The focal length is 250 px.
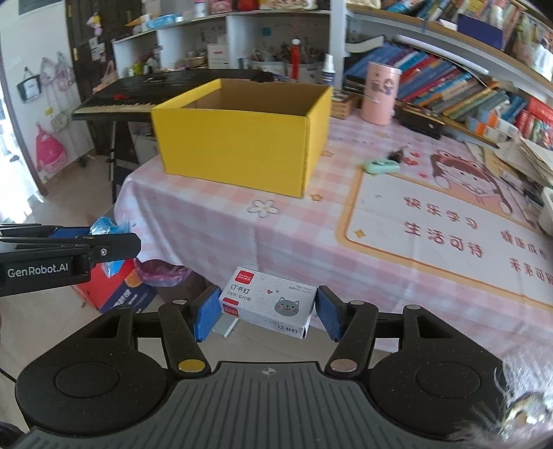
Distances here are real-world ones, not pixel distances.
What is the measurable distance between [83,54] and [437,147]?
2516 mm

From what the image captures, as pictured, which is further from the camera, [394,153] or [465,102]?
[465,102]

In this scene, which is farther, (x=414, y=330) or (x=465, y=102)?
(x=465, y=102)

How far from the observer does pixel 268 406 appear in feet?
0.14

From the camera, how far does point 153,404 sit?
0.134 feet

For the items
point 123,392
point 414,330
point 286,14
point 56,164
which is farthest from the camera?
point 56,164

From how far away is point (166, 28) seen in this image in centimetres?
84.4

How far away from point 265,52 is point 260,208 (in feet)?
2.78

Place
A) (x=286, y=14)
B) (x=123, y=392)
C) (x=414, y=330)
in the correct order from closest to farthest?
(x=123, y=392) < (x=414, y=330) < (x=286, y=14)

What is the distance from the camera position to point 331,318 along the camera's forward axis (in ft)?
0.33

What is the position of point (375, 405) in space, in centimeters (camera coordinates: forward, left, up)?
(4.2, -2.3, -3.7)

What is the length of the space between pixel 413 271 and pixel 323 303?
0.20 m

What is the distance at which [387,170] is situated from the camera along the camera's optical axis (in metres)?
0.40

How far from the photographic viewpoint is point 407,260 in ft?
0.89

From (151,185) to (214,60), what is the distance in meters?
0.79

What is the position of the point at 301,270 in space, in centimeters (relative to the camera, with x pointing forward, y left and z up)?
(32.6, -4.5, -5.2)

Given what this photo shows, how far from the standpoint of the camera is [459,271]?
255 millimetres

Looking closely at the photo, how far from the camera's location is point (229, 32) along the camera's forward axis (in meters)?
0.74

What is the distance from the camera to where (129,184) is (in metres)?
0.41

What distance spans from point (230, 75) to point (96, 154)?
213.7cm

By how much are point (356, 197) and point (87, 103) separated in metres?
1.26

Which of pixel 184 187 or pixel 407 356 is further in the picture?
pixel 184 187

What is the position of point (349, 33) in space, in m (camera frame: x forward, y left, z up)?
(0.727, -0.311, 0.738)
